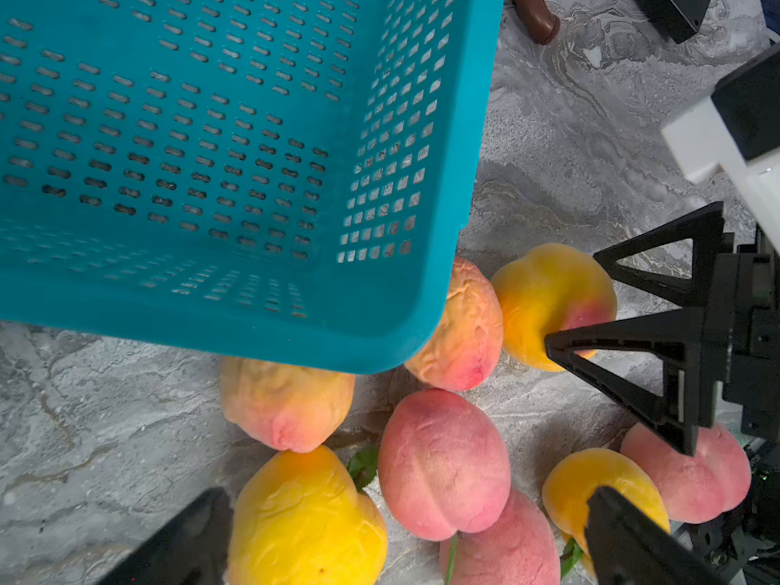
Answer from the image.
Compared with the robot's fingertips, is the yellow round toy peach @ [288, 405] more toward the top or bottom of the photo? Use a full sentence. The yellow round toy peach @ [288, 405] is nearer the top of the photo than the robot's fingertips.
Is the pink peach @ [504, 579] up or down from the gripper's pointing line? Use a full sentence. In the end effector's frame, pointing straight at the pink peach @ [504, 579] requires the gripper to move down.
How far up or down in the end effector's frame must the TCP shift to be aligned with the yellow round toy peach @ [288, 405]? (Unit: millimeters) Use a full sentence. The up/down move of the end effector in its own frame that lines it up with the yellow round toy peach @ [288, 405] is 26 mm down.
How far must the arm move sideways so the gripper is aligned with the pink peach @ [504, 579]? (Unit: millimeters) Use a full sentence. Relative to the jaws, the side-to-side position of the pink peach @ [504, 579] is 51 mm to the right.
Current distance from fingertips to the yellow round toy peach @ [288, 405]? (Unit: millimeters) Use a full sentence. Distance from the claw tips to the yellow round toy peach @ [288, 405] is estimated at 89 mm.
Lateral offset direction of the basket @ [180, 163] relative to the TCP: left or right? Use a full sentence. With the gripper as reference, the basket sits to the left.
